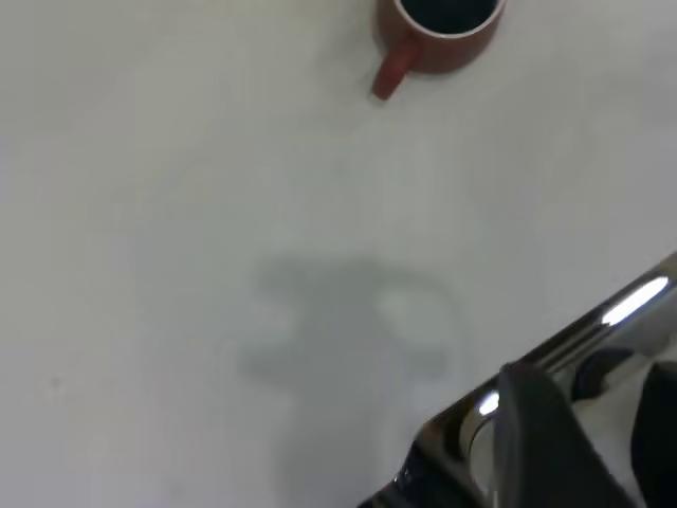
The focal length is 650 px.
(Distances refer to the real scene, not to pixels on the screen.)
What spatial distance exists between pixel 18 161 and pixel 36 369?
0.584 ft

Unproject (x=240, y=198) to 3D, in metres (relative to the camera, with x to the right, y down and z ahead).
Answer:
(-0.090, -0.054, 0.554)

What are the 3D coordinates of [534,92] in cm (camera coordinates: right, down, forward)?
(15.9, -14.3, 55.0)

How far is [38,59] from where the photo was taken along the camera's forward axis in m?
0.55

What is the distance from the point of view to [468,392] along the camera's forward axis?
0.55 m

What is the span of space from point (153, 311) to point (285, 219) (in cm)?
13.7

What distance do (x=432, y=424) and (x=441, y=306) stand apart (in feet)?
0.33

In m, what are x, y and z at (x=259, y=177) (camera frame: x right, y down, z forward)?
(-0.074, -0.072, 0.554)

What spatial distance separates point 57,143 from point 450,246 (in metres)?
0.34

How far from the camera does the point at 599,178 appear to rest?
55.0 cm

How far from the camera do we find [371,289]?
1.816 feet

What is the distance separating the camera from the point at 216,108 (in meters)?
0.55

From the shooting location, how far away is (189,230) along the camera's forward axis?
21.83 inches

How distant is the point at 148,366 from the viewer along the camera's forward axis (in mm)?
556

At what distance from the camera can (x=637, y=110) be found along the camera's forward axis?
1.802ft

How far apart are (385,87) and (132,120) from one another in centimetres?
21.9

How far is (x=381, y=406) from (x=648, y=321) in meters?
0.24

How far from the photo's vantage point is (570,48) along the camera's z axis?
1.803 feet
